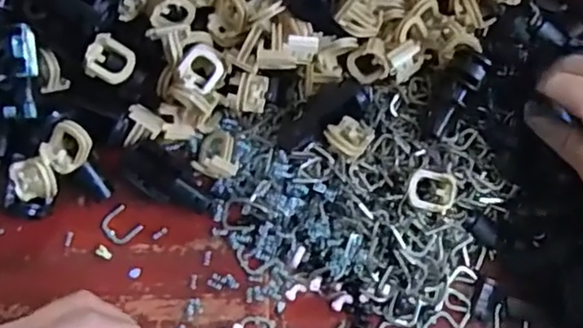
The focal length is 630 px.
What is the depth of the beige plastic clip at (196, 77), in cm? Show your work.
Edge pixels: (182, 57), (222, 79)
True span ≈ 2.5 cm
Span in pixels = √((222 - 182)² + (79 - 57)²) = 46 px
Depth = focal length × true span / span in pixels = 630 × 2.5 / 46 = 34.2 cm
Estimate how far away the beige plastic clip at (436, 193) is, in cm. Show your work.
Edge pixels: (406, 191), (457, 191)
True span ≈ 2.8 cm
Span in pixels = 457 - 406 = 51 px
Depth = focal length × true span / span in pixels = 630 × 2.8 / 51 = 34.6 cm
